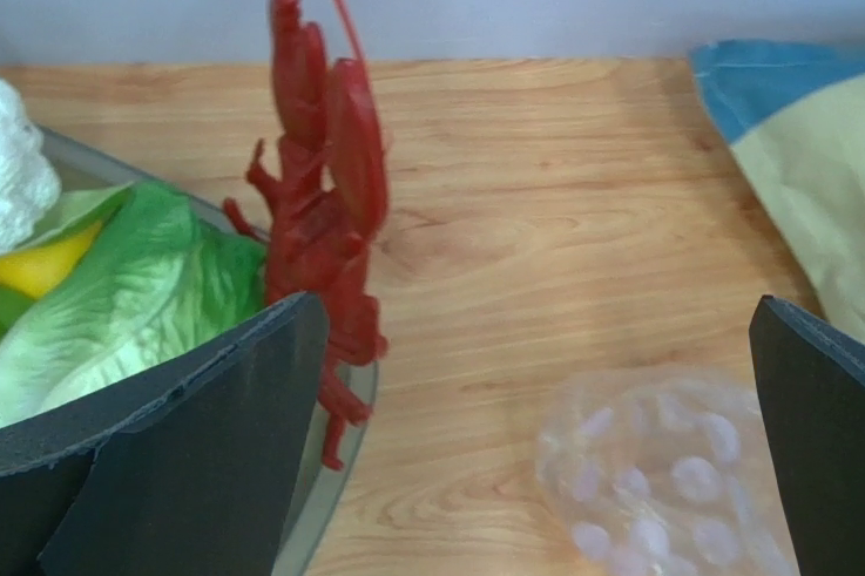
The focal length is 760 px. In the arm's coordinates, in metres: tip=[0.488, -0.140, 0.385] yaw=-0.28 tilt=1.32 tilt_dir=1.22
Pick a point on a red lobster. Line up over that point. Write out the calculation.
Red lobster: pixel (325, 221)
Spot straight below the gripper: (368, 491)
Offset right in the picture ≈ -0.046 m
Offset up in the picture ≈ 0.102 m
Picture right, in the arm's axes = (cos(yaw), sin(yaw)) = (cos(-0.28), sin(-0.28)) = (0.961, -0.276)
Picture up, in the arm's axes = (-sin(yaw), cos(yaw)) = (0.276, 0.961)
Move = offset right × picture right + offset up × picture up = -0.046 × (0.961, -0.276) + 0.102 × (0.276, 0.961) = (-0.016, 0.111) m
Goal = tip + move = (0.488, -0.140) + (-0.016, 0.111) = (0.472, -0.029) m
Distance to move = √((-0.016)² + 0.111²) = 0.112 m
Lined up before the move (within 0.02 m)? 0.112 ≥ 0.02, so no
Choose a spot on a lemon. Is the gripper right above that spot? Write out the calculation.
Lemon: pixel (28, 270)
Spot straight below the gripper: (368, 491)
Offset right in the picture ≈ -0.196 m
Offset up in the picture ≈ 0.098 m
Picture right, in the arm's axes = (cos(yaw), sin(yaw)) = (cos(-0.28), sin(-0.28)) = (0.961, -0.276)
Picture up, in the arm's axes = (-sin(yaw), cos(yaw)) = (0.276, 0.961)
Move = offset right × picture right + offset up × picture up = -0.196 × (0.961, -0.276) + 0.098 × (0.276, 0.961) = (-0.161, 0.148) m
Goal = tip + move = (0.488, -0.140) + (-0.161, 0.148) = (0.327, 0.008) m
Distance to move = √((-0.161)² + 0.148²) = 0.219 m
Lined up (within 0.02 m)? 0.219 ≥ 0.02, so no
